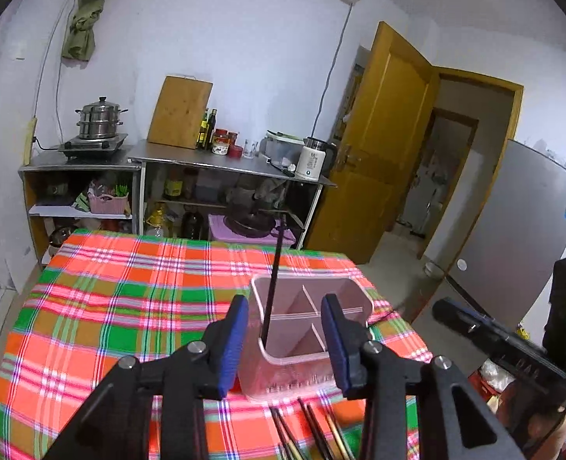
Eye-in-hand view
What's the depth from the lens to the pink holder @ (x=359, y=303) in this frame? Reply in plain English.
Its depth is about 30 centimetres.

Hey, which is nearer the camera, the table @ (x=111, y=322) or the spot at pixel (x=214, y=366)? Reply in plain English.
The spot at pixel (x=214, y=366), I think.

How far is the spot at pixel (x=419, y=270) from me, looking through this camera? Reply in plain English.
The spot at pixel (x=419, y=270) sits about 246 centimetres away.

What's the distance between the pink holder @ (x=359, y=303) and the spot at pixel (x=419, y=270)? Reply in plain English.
~266 centimetres

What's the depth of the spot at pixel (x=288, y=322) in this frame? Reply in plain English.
Roughly 25 centimetres from the viewpoint.

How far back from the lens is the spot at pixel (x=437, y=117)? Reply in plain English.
It's about 268 centimetres away.

